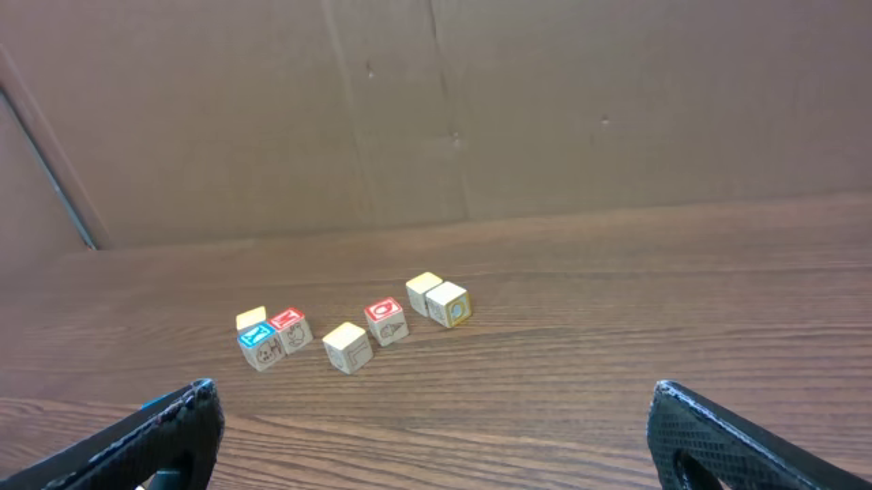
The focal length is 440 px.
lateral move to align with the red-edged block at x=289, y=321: Left 145 mm
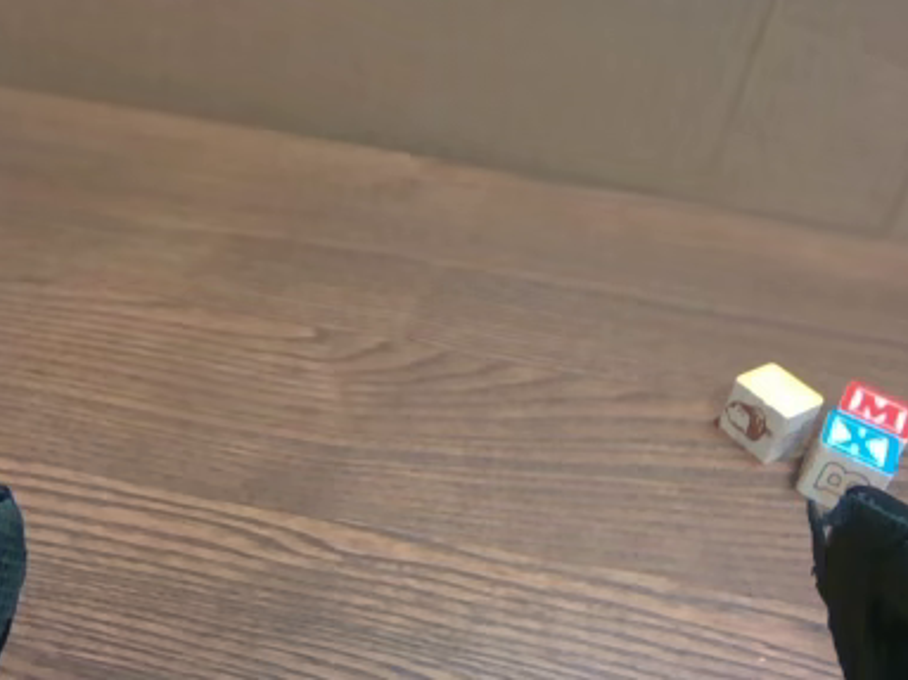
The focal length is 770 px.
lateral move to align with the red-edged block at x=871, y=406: Right 213 mm
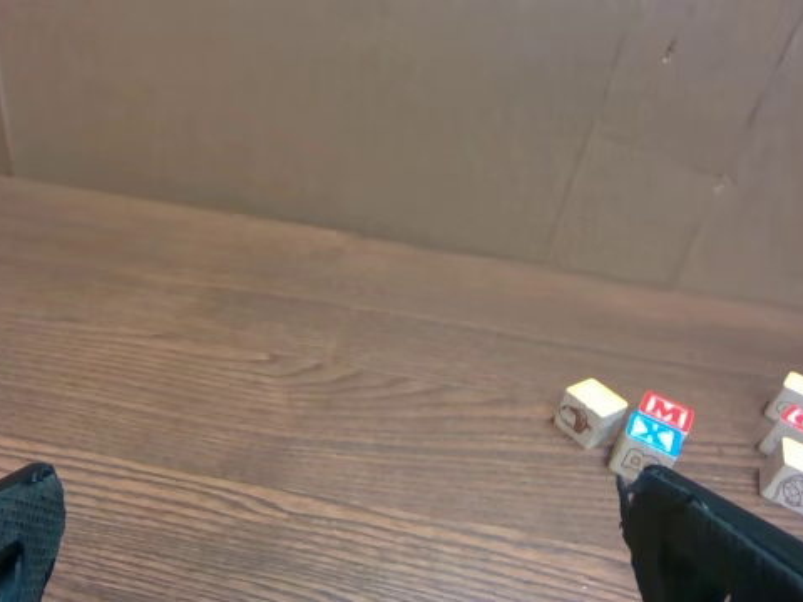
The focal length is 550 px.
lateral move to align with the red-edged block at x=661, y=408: Right 213 mm
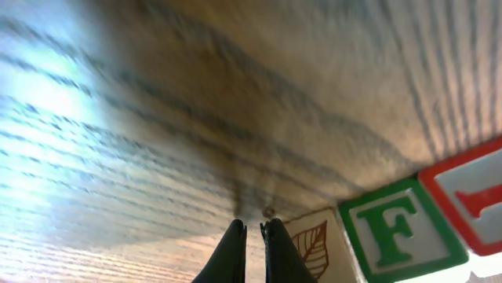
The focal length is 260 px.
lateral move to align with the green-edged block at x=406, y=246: Right 49 mm
